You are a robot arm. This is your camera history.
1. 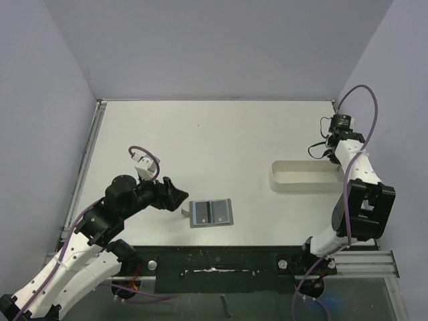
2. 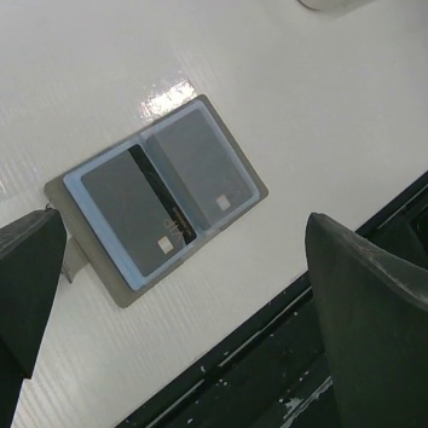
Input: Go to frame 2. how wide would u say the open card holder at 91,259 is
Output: 100 millimetres.
